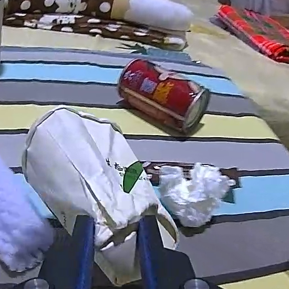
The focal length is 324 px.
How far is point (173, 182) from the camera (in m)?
0.212
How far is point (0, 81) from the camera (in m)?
0.352
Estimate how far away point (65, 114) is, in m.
0.153
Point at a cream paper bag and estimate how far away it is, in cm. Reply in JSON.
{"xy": [90, 177], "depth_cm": 13.2}
